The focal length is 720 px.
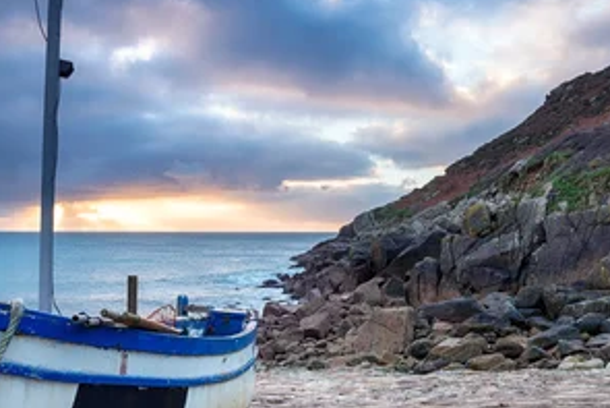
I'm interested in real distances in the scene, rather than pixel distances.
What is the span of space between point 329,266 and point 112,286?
23078mm

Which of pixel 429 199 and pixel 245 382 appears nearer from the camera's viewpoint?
pixel 245 382

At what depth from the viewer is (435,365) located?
47.3ft

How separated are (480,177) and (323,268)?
12673mm

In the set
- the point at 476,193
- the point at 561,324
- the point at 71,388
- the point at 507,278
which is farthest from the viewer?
the point at 476,193

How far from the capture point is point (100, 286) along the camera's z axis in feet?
188

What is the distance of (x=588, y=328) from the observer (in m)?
15.2

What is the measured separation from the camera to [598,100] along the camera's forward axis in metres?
49.0

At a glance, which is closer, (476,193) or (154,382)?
(154,382)

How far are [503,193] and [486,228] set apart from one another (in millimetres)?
8326

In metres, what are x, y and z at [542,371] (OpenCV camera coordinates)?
(4.06, 2.87, 12.08)

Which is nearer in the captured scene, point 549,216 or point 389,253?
point 549,216

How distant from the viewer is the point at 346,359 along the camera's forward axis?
1706 centimetres

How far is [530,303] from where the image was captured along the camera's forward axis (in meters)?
18.6

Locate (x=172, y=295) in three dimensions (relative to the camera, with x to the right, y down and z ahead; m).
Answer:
(-8.79, 6.11, 47.61)

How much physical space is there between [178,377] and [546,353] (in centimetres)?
1132

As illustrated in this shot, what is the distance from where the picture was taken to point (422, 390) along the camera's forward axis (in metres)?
10.8

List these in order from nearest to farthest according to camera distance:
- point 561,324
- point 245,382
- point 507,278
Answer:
point 245,382 → point 561,324 → point 507,278

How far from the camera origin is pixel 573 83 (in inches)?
2238

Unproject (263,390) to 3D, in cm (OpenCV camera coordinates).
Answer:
(-72, 324, 1229)

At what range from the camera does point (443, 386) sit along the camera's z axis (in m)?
11.2

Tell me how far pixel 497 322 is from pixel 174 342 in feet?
46.5

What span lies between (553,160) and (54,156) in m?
27.2
